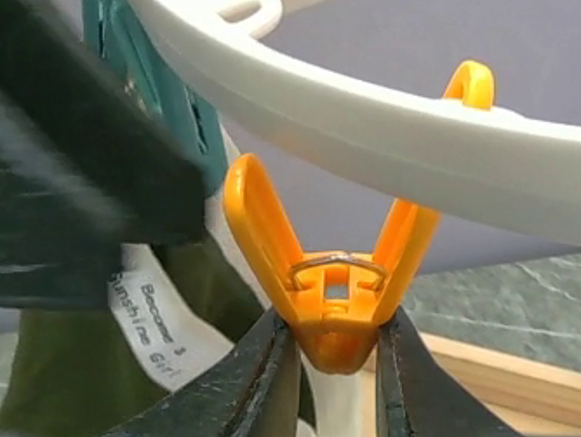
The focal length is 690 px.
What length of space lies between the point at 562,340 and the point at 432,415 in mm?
575

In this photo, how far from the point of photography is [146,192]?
120mm

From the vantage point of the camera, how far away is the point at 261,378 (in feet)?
0.329

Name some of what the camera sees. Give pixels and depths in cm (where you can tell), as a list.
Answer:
- orange clothespin (340, 288): 12.7 cm
- teal clothespin (146, 65)

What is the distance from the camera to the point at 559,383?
50.6 centimetres

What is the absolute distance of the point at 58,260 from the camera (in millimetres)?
91

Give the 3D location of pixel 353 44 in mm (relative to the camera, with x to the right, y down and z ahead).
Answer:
(50, -135, 532)

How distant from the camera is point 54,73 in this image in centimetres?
11.9

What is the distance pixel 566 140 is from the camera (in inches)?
3.00

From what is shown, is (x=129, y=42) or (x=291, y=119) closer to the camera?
(x=291, y=119)

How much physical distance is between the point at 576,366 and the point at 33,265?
22.79 inches

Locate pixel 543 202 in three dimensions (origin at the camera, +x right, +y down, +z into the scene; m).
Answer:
(0.031, -0.002, 0.080)

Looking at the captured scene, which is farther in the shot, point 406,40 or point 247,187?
point 406,40

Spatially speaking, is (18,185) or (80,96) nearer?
(18,185)

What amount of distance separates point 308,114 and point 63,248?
39 millimetres

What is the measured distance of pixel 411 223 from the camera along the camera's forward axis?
0.369 feet

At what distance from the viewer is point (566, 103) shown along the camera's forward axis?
0.601 meters
